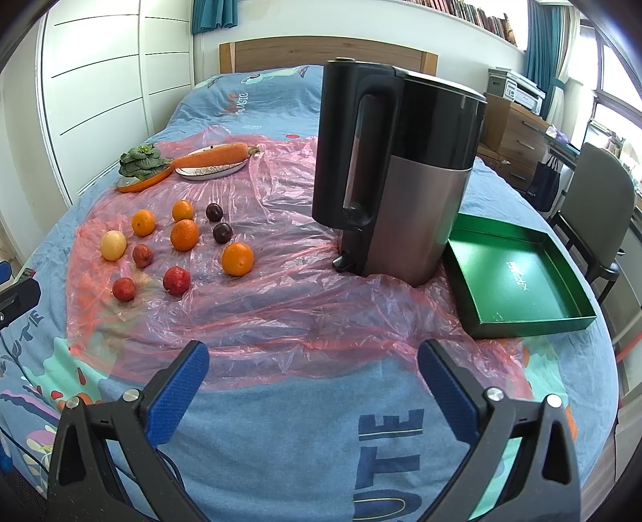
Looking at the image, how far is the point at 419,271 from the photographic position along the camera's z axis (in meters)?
0.27

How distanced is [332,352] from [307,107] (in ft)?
3.54

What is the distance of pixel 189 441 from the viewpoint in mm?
150

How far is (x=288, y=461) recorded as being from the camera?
0.495 ft

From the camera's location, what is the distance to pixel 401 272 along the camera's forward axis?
271 mm

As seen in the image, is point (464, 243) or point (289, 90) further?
point (289, 90)

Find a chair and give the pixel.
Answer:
(598, 209)

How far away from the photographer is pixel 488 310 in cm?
25.2

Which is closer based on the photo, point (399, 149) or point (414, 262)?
point (399, 149)

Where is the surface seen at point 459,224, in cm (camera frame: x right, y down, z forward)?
(24.8, -7.7, 36.4)

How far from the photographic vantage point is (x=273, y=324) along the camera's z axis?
23.9 centimetres

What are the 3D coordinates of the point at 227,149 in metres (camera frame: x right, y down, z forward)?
(-0.191, -0.267, 0.480)

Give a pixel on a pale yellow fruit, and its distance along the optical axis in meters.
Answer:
(113, 245), 0.292 meters

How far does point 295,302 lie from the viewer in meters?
0.25

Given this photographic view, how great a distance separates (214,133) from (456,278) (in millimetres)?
703

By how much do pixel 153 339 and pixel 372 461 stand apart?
0.793 ft

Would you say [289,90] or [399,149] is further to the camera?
[289,90]

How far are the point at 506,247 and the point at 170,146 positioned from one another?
2.838ft

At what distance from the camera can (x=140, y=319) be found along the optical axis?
23.0 cm

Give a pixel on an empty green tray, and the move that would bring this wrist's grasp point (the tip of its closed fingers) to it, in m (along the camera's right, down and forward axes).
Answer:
(518, 277), offset (0.320, -0.024, 0.160)
